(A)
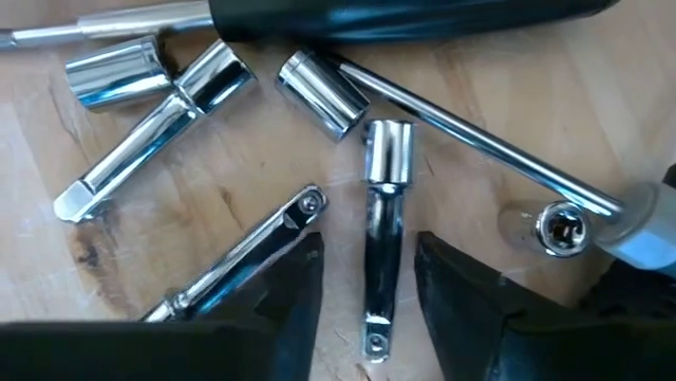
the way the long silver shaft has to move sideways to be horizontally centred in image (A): left.
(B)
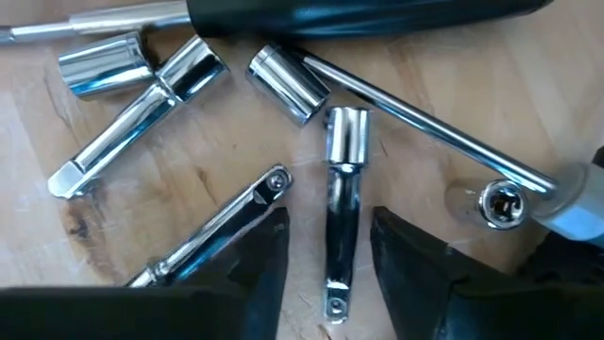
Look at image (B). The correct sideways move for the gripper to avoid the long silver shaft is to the left.
